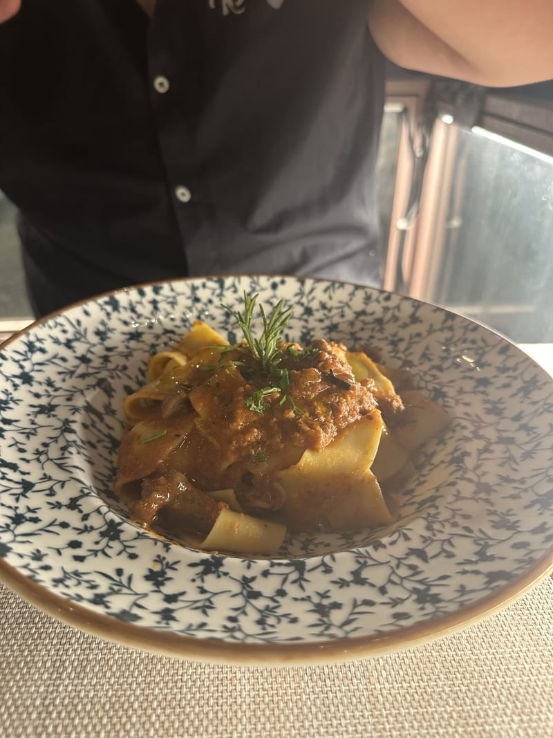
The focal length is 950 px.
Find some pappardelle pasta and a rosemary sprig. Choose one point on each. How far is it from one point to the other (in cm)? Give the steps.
Pappardelle pasta: at (268, 439), depth ~ 43.7 cm
Rosemary sprig: at (265, 351), depth ~ 46.2 cm
Offset in the image plane ~ 4.1 cm
Depth offset = 46.2 - 43.7 = 2.5 cm
Total distance = sqrt(offset in the image plane**2 + depth offset**2) = sqrt(4.1**2 + 2.5**2) = 4.8 cm
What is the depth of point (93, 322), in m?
0.514
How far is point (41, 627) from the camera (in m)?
0.390
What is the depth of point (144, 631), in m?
0.334
